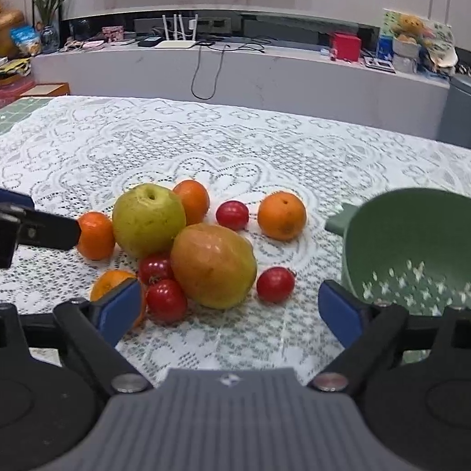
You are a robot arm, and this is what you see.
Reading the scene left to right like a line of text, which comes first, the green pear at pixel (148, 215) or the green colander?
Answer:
the green pear
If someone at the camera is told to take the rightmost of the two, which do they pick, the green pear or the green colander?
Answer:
the green colander
